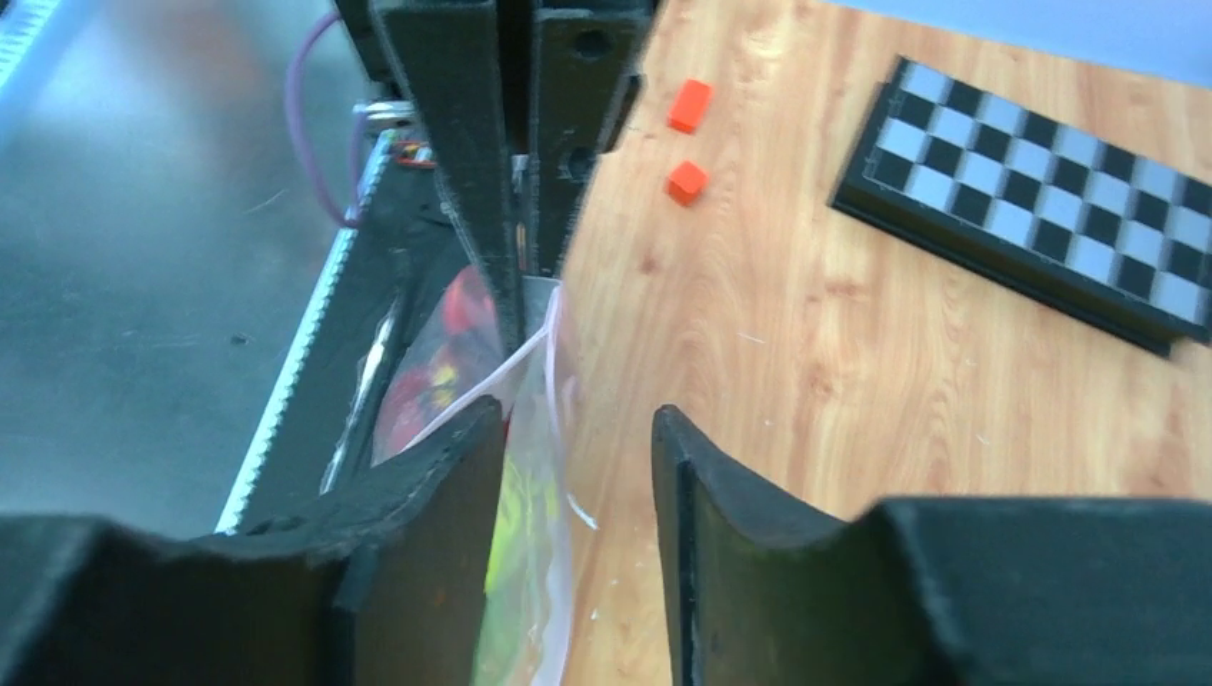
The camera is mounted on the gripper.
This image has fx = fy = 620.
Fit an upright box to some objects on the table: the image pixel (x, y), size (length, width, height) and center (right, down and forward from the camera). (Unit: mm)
small orange block: [688, 180], [30, 27, 24], [70, -135, 535] mm

